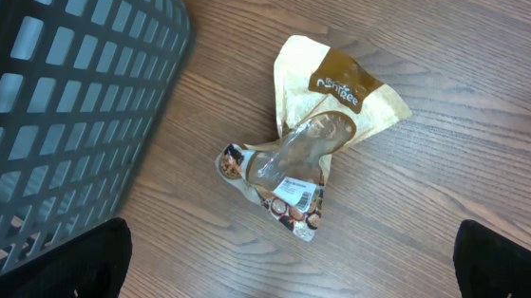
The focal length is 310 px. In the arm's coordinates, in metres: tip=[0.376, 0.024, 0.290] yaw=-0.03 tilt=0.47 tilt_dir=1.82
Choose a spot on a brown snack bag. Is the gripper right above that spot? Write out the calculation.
Brown snack bag: pixel (337, 106)
Where the gripper would land: (318, 158)
Gap right in the picture ≈ 0.019 m
Gap up in the picture ≈ 0.056 m
Picture right, in the arm's axes = (cos(yaw), sin(yaw)) = (cos(-0.03), sin(-0.03)) = (1.000, -0.030)
Picture up, in the arm's axes = (-sin(yaw), cos(yaw)) = (0.030, 1.000)
Move = gap right * picture right + gap up * picture up = 0.019 * (1.000, -0.030) + 0.056 * (0.030, 1.000) = (0.021, 0.055) m
Target = tip + move = (0.376, 0.024) + (0.021, 0.055) = (0.397, 0.079) m
Distance to move = sqrt(0.021^2 + 0.055^2) = 0.059 m
Lined up (within 0.02 m)? 0.059 >= 0.02, so no
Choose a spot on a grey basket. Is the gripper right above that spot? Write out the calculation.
Grey basket: pixel (90, 33)
Where the gripper would land: (318, 158)
Gap right in the picture ≈ -0.173 m
Gap up in the picture ≈ 0.104 m
Picture right, in the arm's axes = (cos(yaw), sin(yaw)) = (cos(-0.03), sin(-0.03)) = (1.000, -0.030)
Picture up, in the arm's axes = (-sin(yaw), cos(yaw)) = (0.030, 1.000)
Move = gap right * picture right + gap up * picture up = -0.173 * (1.000, -0.030) + 0.104 * (0.030, 1.000) = (-0.170, 0.109) m
Target = tip + move = (0.376, 0.024) + (-0.170, 0.109) = (0.206, 0.133) m
Distance to move = sqrt((-0.170)^2 + 0.109^2) = 0.202 m
Lined up (within 0.02 m)? 0.202 >= 0.02, so no
